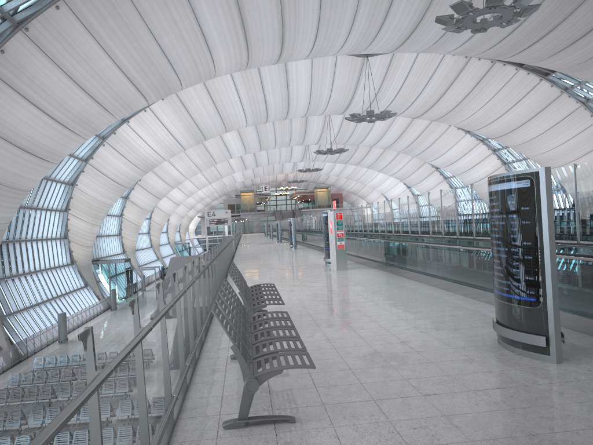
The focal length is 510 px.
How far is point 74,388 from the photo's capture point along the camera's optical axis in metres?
2.09

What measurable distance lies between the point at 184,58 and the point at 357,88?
2078 centimetres

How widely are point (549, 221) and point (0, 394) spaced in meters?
4.75

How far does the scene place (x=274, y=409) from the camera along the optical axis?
412cm

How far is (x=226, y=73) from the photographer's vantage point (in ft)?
103

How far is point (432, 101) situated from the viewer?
45829 mm

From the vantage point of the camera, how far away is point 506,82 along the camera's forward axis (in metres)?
42.9

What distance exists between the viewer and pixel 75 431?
207 cm

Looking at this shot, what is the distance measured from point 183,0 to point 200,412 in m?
22.4

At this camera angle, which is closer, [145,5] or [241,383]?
[241,383]

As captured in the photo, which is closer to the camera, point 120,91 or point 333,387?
point 333,387

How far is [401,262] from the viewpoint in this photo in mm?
13287

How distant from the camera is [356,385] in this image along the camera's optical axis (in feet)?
15.1

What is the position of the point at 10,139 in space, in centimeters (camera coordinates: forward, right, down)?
(2454, -1365, -397)

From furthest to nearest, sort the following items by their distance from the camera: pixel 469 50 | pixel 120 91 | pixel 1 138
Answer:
pixel 469 50
pixel 120 91
pixel 1 138

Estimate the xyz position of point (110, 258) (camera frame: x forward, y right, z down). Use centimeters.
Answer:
(5614, -2035, 389)

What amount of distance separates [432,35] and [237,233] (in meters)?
28.3

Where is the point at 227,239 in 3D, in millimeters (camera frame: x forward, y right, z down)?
(20569, -2772, 684)

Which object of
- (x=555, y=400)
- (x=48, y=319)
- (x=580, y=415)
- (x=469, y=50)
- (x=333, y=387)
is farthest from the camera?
(x=48, y=319)

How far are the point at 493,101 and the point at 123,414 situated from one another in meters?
47.4

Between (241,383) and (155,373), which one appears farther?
(241,383)

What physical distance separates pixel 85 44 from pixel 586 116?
133ft

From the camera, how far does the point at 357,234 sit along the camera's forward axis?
24138 mm
